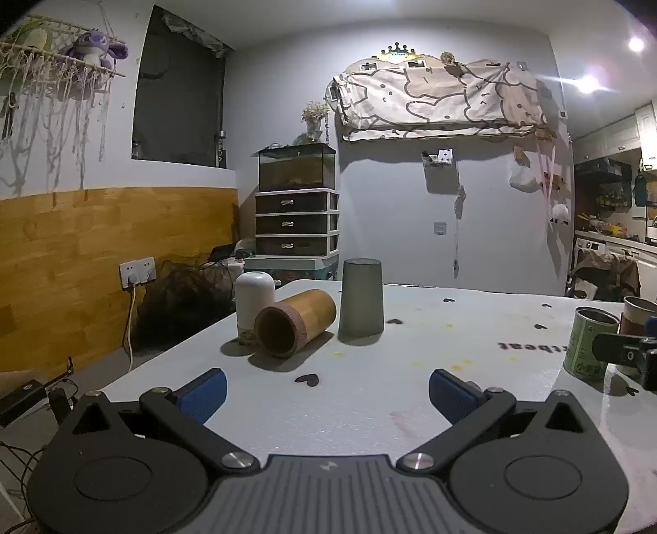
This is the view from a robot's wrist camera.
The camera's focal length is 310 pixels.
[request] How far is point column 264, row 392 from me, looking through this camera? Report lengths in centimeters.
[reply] 31.7 centimeters
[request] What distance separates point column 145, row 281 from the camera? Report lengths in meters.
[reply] 0.959 meters
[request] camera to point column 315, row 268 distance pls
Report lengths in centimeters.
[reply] 115.7 centimeters
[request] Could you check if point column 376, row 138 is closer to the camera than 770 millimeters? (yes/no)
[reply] No
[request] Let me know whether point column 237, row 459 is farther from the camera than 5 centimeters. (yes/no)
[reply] Yes
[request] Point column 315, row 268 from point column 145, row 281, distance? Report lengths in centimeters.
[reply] 64.0 centimeters
